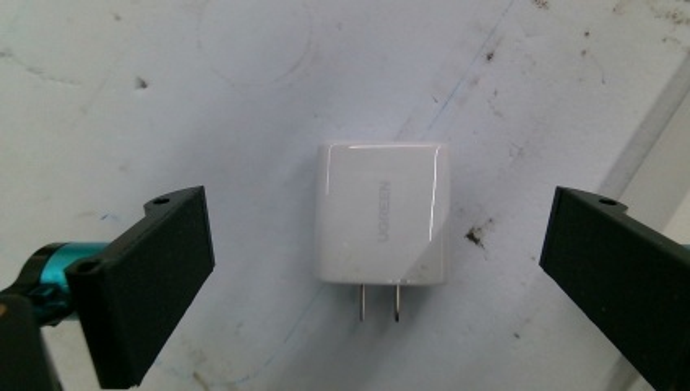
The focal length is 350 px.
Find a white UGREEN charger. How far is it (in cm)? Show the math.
Location: (384, 180)
Opposite edges: (316, 230), (448, 233)
Size in the image = √((448 − 316)² + (233 − 230)²) = 132 px
Real size ≈ 4.4 cm
Depth = focal length × real size ÷ size in the image = 350 × 4.4 ÷ 132 = 11.7 cm
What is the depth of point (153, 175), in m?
0.15
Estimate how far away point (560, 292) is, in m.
0.14
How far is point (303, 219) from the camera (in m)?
0.14
